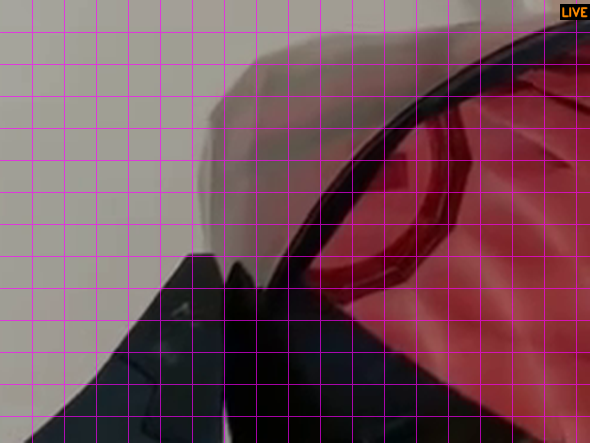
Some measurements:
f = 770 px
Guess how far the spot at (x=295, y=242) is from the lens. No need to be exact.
9 cm.
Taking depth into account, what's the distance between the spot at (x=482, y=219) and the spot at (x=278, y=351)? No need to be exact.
11 cm.
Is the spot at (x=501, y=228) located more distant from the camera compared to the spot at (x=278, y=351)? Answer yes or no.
Yes.
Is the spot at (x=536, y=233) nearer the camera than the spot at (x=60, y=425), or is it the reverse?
The spot at (x=60, y=425).
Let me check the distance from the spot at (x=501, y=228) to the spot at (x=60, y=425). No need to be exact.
13 cm.
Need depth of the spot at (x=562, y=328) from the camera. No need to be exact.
16 cm.
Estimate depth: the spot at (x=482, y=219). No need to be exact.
17 cm.
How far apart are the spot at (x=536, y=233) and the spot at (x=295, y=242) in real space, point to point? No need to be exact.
9 cm.
